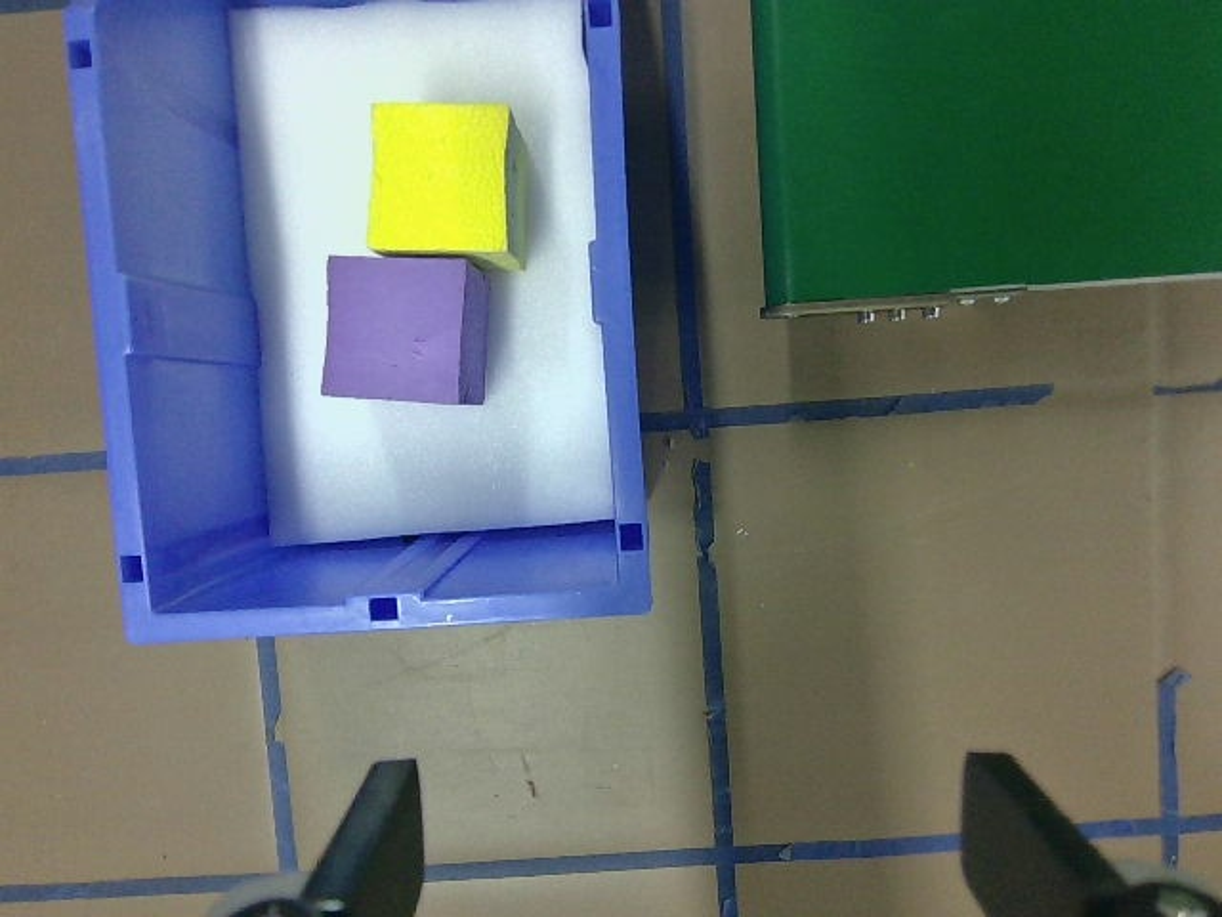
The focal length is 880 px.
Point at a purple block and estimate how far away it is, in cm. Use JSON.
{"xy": [403, 331], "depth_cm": 37.0}
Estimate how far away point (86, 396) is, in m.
0.472
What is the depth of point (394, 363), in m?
0.371
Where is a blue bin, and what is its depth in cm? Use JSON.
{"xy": [174, 383], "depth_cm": 36.6}
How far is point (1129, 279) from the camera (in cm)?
38.1
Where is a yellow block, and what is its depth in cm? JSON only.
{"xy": [443, 176], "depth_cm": 36.5}
